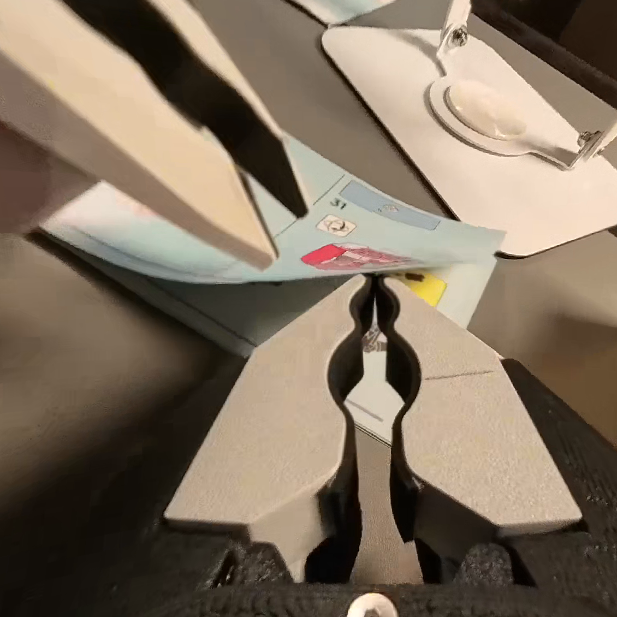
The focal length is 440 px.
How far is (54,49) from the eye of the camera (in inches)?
3.42

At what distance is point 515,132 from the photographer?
0.284 meters

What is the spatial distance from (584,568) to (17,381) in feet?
0.554

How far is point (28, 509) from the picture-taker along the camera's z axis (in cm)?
14.0

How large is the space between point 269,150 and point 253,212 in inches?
1.20

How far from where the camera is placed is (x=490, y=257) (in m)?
0.227

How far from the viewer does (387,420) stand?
16.7 cm

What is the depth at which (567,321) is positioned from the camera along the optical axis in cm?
21.2

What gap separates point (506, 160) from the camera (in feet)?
0.907

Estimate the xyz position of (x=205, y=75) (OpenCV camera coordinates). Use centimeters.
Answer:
(-2.6, -6.3, 12.6)

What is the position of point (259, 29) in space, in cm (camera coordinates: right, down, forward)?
(-3.0, -19.0, 31.2)

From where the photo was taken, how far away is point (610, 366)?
200mm

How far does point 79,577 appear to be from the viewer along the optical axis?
0.063 m

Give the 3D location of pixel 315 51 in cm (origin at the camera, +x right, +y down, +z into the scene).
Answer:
(0.8, -17.8, 31.1)
